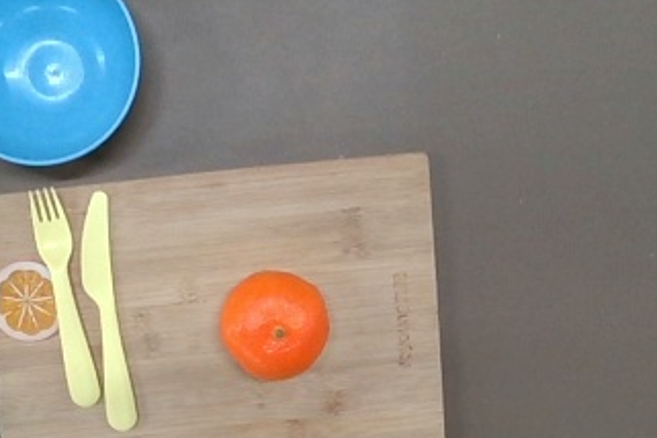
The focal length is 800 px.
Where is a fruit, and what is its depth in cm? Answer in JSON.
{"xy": [275, 314], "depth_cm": 52.1}
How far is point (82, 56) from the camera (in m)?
0.55
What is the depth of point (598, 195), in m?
0.58
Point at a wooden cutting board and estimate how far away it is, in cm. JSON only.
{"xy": [348, 224], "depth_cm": 56.8}
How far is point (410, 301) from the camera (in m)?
0.58
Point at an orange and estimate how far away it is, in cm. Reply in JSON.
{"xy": [21, 299], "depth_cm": 57.1}
